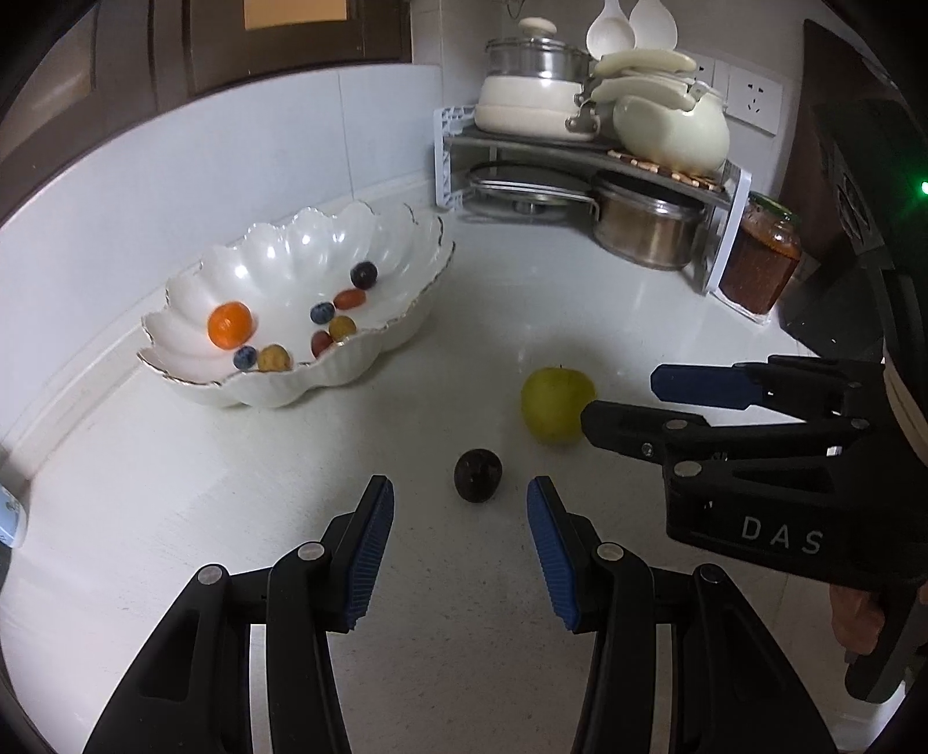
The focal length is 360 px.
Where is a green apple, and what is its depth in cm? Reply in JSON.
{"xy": [557, 405], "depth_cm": 19.5}
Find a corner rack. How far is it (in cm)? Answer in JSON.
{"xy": [586, 151], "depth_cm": 33.6}
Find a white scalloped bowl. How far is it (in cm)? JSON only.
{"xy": [325, 377], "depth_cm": 20.9}
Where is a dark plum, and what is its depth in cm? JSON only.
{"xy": [477, 474], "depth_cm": 18.7}
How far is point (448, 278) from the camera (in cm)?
36.0
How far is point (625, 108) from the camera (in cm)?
29.3
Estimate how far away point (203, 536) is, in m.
0.173
